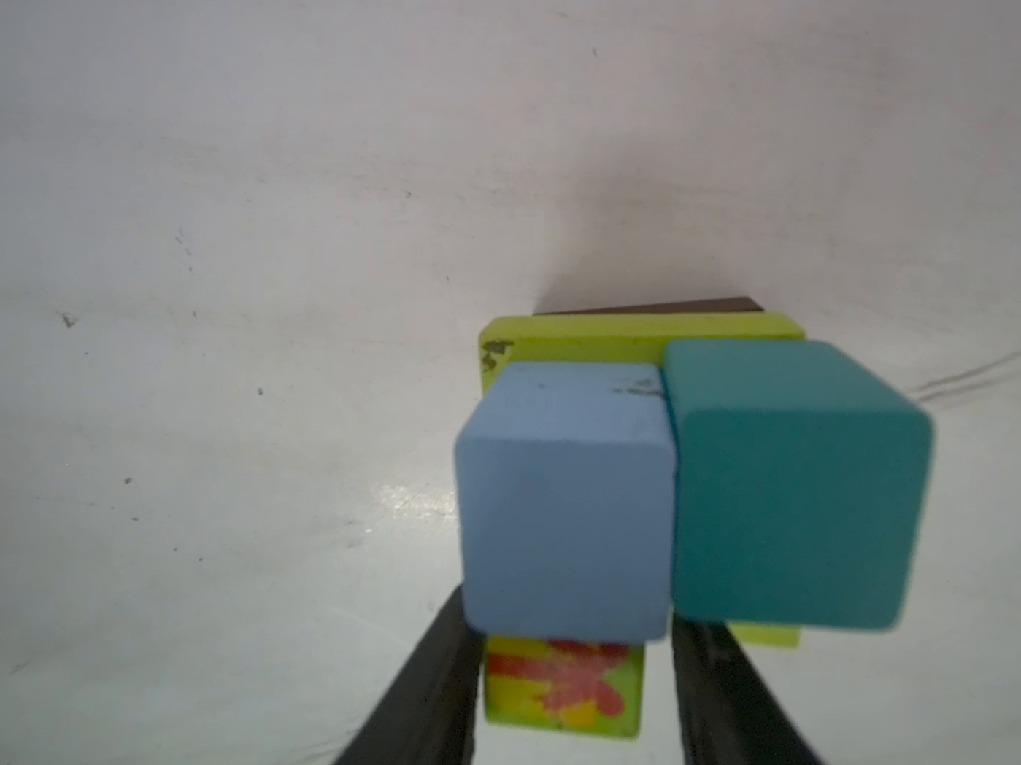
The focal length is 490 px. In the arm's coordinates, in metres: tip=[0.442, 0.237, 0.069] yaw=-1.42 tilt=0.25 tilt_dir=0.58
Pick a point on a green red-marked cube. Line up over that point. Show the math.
Green red-marked cube: pixel (563, 688)
Going straight down, the gripper lands at: (569, 612)
Error right in the picture: about 0.000 m
Error up in the picture: about -0.006 m
Picture right, in the arm's axes = (cos(yaw), sin(yaw)) = (cos(-1.42), sin(-1.42)) = (0.150, -0.989)
Picture up, in the arm's axes = (-sin(yaw), cos(yaw)) = (0.989, 0.150)
Move = error right * picture right + error up * picture up = 0.000 * (0.150, -0.989) + (-0.006) * (0.989, 0.150) = (-0.006, -0.001) m
Goal = tip + move = (0.442, 0.237) + (-0.006, -0.001) = (0.436, 0.236) m
Distance to move = sqrt((-0.006)^2 + (-0.001)^2) = 0.006 m
Lined up to begin with (within 0.02 m)? 0.006 < 0.02, so yes
